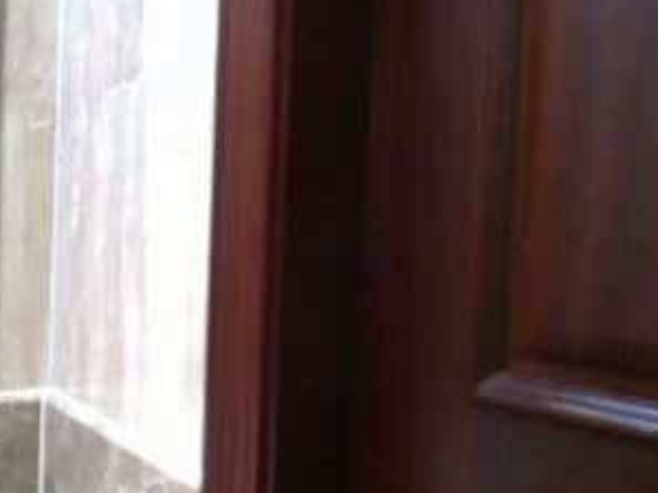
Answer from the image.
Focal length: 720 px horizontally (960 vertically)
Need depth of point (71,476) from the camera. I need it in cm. approximately 79.7 cm
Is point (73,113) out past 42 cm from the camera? yes
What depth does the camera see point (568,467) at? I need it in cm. approximately 49.4 cm
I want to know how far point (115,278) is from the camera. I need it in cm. approximately 76.2 cm
